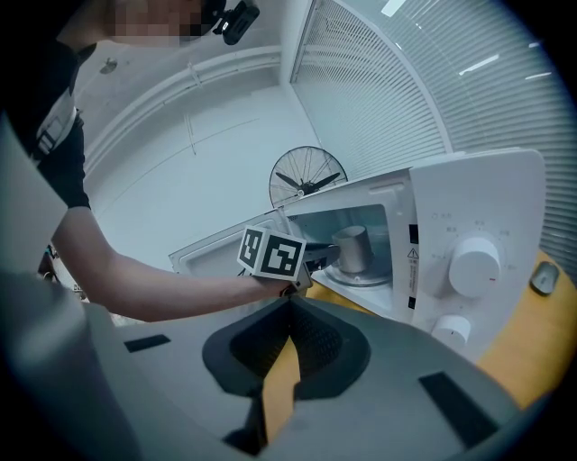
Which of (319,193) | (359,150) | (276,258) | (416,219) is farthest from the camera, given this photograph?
(359,150)

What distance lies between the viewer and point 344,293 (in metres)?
0.279

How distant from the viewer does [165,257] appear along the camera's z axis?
1.427 meters

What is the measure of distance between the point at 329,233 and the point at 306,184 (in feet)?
2.647

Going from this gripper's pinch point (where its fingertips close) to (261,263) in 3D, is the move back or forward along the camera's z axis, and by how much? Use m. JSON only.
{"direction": "forward", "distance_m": 0.072}

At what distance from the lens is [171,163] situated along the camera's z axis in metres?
1.304

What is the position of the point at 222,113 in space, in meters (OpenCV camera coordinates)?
(-0.853, -1.467, 1.307)

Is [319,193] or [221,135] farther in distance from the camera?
[221,135]

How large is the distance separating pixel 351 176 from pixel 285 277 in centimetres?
116.8

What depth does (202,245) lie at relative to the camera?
331 mm

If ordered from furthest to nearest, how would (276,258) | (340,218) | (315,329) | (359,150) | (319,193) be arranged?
(359,150)
(340,218)
(319,193)
(276,258)
(315,329)

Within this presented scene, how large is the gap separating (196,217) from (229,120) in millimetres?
1267

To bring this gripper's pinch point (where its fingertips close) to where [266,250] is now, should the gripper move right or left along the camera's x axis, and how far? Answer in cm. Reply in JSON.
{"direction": "left", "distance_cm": 2.5}

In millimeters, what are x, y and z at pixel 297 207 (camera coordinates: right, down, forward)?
(17, -53, 321)

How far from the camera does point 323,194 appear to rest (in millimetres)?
220

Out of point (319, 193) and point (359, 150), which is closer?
point (319, 193)

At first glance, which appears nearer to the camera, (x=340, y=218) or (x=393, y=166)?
(x=340, y=218)

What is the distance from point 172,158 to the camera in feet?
4.253

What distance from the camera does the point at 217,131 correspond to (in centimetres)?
133.6

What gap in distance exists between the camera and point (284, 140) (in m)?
1.438

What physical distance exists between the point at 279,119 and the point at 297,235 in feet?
5.556

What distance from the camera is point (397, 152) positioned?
58.5cm

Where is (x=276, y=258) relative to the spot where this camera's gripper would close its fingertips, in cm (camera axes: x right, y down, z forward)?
(-1.2, -1.2, 8.0)

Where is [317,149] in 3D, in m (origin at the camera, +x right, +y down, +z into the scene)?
(0.220, -0.636, 0.969)

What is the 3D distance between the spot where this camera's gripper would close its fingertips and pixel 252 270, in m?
0.086

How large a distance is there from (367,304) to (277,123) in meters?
1.875

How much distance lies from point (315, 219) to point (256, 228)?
28.2 cm
